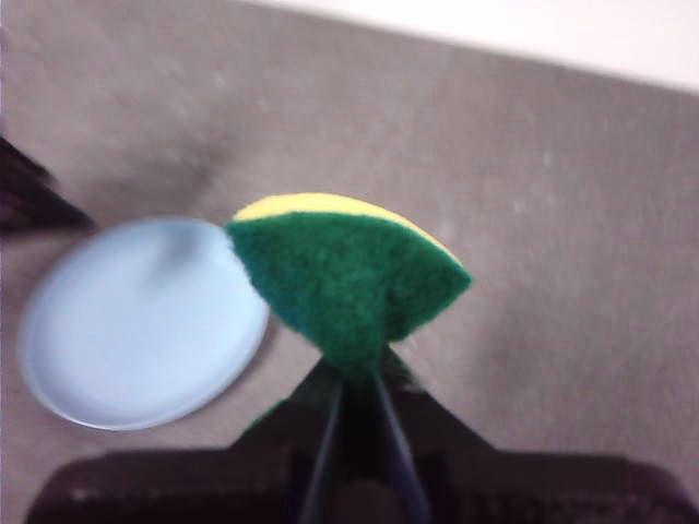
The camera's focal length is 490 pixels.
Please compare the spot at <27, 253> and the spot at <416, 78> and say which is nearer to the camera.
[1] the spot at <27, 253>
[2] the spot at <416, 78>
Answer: [1]
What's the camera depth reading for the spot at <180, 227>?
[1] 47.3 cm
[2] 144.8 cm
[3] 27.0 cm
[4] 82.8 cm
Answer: [1]
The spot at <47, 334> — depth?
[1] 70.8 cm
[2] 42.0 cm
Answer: [2]
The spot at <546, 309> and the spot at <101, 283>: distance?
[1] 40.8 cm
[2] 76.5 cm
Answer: [1]
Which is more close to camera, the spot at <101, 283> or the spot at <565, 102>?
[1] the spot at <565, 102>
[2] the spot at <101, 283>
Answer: [2]
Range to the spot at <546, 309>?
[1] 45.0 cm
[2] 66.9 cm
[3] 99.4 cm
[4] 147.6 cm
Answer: [1]
